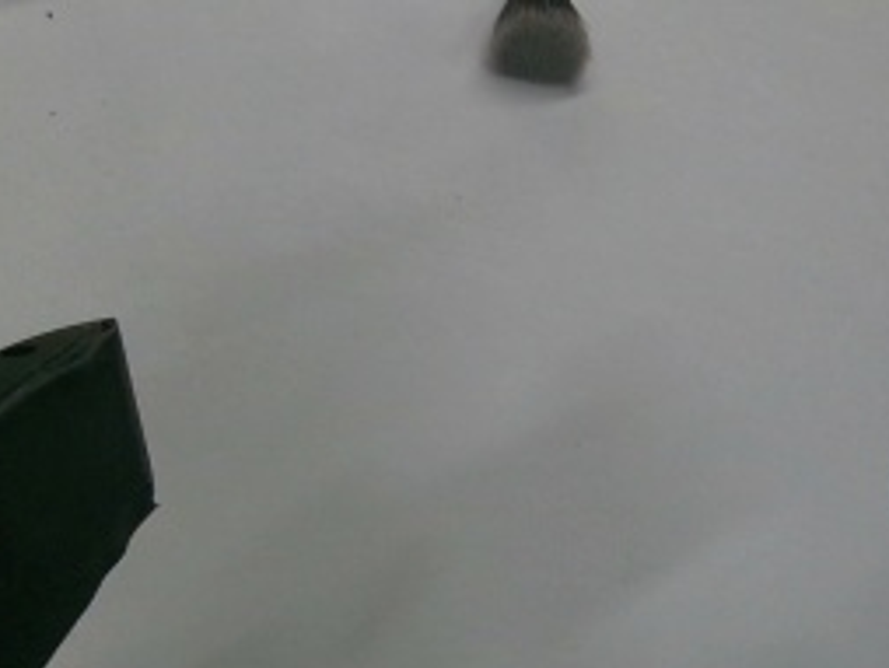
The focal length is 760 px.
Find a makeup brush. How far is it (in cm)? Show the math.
Location: (537, 40)
Endpoints: (491, 41), (586, 41)
Size in the image = 586 - 491 = 95 px
True size ≈ 2.6 cm
Distance = focal length * true size / size in the image = 760 * 2.6 / 95 = 20.8 cm
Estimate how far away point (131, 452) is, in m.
0.09
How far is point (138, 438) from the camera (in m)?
0.09
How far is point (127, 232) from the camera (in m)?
0.18
